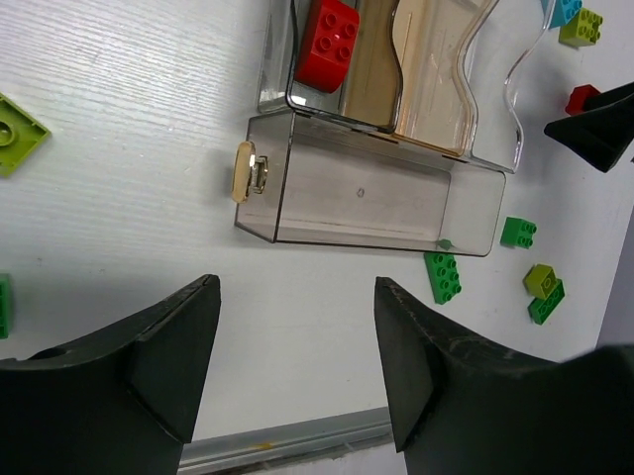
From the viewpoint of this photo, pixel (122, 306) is 0.26 metres away.
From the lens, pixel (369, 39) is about 0.29 metres away.
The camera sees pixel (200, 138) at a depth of 0.26 metres.
